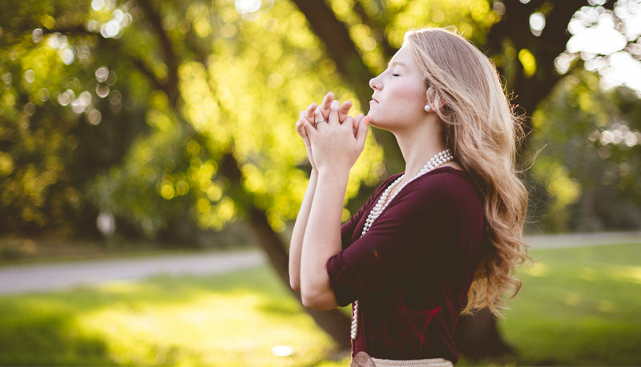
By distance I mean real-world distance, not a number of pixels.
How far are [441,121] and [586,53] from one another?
173 inches

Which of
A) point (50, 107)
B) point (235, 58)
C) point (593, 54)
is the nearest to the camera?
point (593, 54)

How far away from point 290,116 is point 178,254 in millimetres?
16314

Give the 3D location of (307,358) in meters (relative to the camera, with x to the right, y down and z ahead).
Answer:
(-0.16, 2.17, 6.62)

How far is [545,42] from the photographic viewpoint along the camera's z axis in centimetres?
473

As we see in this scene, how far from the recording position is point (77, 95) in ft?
19.2

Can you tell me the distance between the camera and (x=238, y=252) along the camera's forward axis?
2491 cm

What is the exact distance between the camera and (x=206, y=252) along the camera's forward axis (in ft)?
79.0

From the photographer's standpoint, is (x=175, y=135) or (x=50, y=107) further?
(x=50, y=107)

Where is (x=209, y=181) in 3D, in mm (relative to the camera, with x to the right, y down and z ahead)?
(-1274, -23, 6121)

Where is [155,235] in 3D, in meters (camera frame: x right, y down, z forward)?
(-7.36, 2.35, 23.84)

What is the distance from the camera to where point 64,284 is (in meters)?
13.5

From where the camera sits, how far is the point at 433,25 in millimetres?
5699

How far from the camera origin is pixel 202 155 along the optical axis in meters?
5.98

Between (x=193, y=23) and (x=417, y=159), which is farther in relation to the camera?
(x=193, y=23)

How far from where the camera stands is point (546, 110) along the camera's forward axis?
23.9ft

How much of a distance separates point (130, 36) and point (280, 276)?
3.37 m

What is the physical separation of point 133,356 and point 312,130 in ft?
22.7

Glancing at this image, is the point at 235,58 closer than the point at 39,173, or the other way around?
the point at 235,58

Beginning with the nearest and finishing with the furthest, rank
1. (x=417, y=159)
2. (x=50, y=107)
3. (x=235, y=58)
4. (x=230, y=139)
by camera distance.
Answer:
(x=417, y=159) < (x=230, y=139) < (x=235, y=58) < (x=50, y=107)

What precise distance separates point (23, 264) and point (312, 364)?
50.0 ft

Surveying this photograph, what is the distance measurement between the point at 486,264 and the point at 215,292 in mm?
12356

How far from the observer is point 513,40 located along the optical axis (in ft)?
16.3
